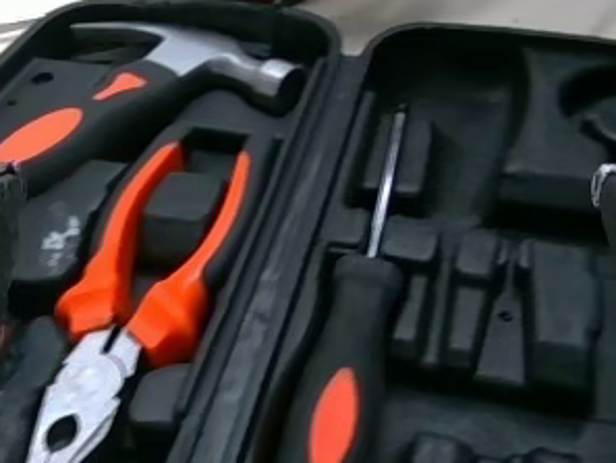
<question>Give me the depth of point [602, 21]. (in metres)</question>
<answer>0.401 metres</answer>
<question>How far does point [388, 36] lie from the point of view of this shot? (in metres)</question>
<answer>0.337 metres</answer>
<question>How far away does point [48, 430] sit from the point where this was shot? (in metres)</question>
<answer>0.224 metres</answer>
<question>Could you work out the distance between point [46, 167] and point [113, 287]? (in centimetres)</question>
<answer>6.6 centimetres</answer>
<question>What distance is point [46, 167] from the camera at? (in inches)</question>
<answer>11.6 inches</answer>
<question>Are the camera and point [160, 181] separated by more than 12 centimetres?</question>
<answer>yes</answer>
